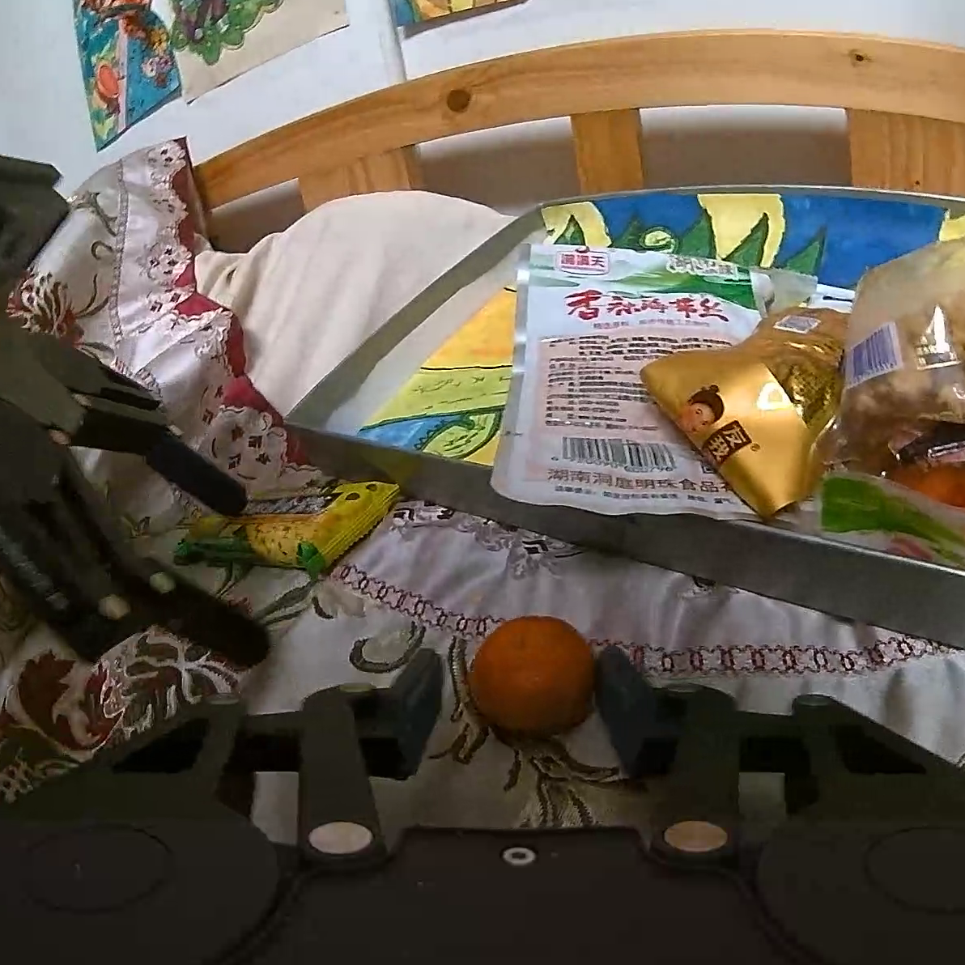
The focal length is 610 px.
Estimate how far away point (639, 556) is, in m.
0.185
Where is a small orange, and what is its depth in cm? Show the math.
Position in the image: (533, 669)
Edges: (531, 616), (531, 735)
Size in pixels = 735 - 616 = 119 px
Physical size ~ 2.9 cm
Depth = focal length * physical size / size in pixels = 610 * 2.9 / 119 = 14.9 cm
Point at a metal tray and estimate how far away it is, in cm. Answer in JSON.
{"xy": [843, 567], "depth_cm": 13.3}
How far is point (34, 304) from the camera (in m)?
0.297
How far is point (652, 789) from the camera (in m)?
0.126
